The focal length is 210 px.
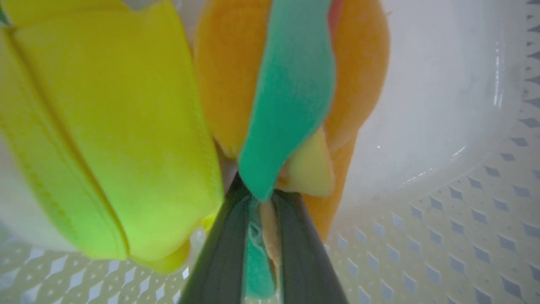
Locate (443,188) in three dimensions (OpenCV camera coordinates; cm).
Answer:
(10.6, 2.5, 11.9)

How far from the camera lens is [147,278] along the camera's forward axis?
132 millimetres

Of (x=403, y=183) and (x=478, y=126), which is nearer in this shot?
(x=478, y=126)

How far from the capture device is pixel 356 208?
0.137m

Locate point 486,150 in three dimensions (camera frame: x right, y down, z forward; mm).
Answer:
(121, 2, 107)

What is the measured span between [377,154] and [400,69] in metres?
0.051

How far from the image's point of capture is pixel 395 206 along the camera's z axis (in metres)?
0.129

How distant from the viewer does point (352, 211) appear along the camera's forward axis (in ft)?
0.452

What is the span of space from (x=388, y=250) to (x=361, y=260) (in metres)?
0.017

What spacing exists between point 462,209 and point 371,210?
47mm

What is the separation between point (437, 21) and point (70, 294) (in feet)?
0.766

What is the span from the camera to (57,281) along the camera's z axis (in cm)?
10.0

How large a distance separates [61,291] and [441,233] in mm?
205

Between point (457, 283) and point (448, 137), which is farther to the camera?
point (448, 137)

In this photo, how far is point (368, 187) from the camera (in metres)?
0.136

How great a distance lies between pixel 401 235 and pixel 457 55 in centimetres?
10.2

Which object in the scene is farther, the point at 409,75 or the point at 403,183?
the point at 403,183

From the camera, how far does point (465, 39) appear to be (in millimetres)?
94

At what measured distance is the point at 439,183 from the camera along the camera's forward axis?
0.399 ft

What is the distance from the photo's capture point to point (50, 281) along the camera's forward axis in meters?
0.098

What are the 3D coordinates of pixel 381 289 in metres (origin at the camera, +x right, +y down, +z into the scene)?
(0.061, 0.076, 0.105)
